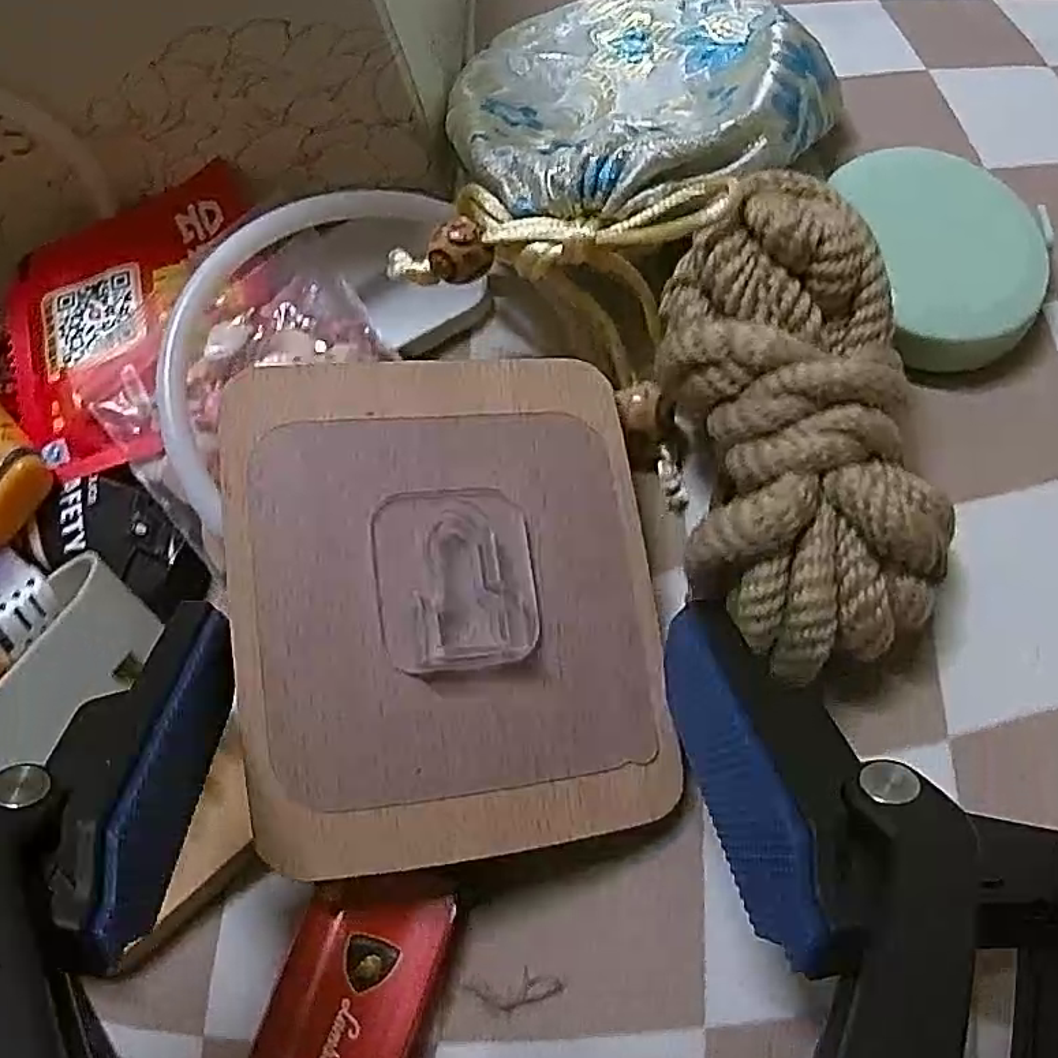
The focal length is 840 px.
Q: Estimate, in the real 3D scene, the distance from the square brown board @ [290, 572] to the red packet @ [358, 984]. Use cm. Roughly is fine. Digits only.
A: 6
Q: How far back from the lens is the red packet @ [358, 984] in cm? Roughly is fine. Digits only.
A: 10
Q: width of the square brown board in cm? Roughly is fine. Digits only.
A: 6
